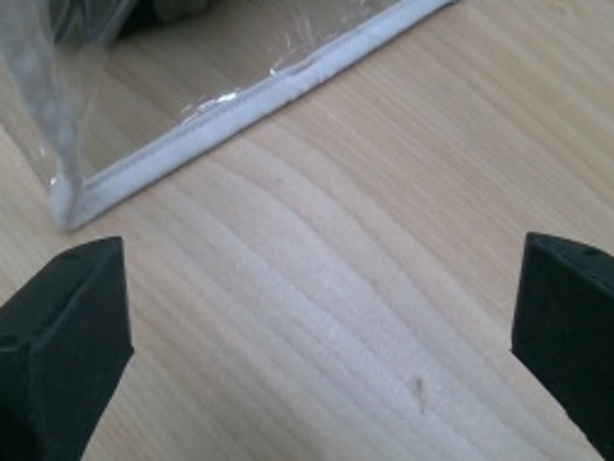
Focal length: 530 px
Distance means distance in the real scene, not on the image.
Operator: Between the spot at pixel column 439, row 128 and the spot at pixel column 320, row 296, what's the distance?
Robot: Roughly 8.6 cm.
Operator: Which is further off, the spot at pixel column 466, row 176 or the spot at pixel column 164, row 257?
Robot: It would be the spot at pixel column 466, row 176.
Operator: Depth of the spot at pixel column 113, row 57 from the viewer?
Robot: It's roughly 17.8 cm from the lens.
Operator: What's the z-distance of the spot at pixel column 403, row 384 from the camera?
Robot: Looks like 15.5 cm.
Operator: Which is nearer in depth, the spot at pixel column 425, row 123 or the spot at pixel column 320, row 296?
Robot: Going with the spot at pixel column 320, row 296.
